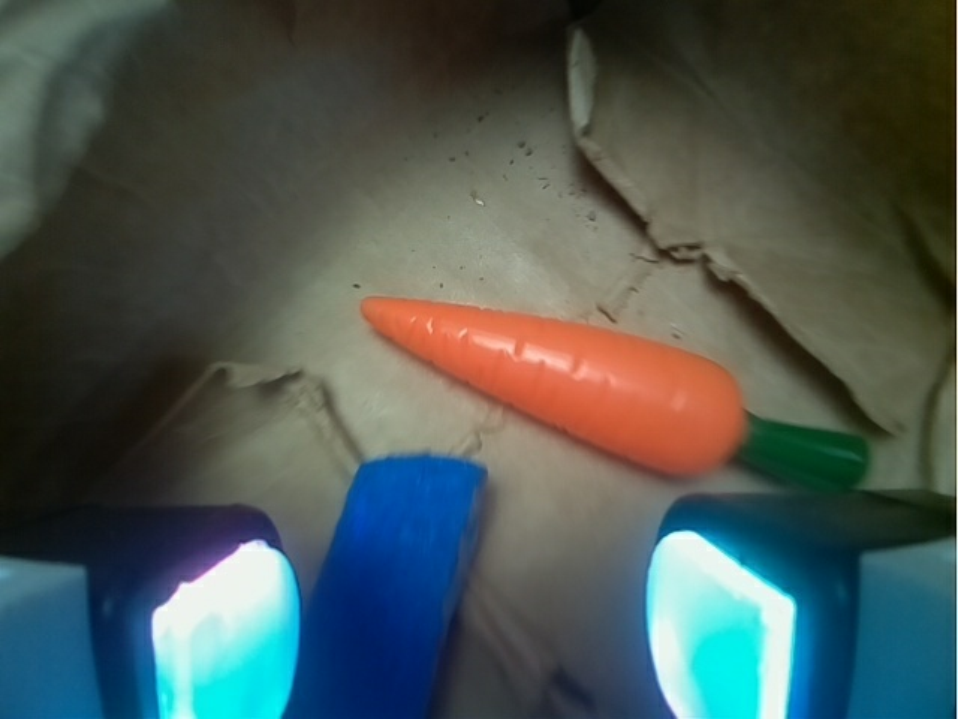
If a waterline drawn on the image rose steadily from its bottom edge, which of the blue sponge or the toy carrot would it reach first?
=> the blue sponge
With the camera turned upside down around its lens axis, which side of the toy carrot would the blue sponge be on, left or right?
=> right
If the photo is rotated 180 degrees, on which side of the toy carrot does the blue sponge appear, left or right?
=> right
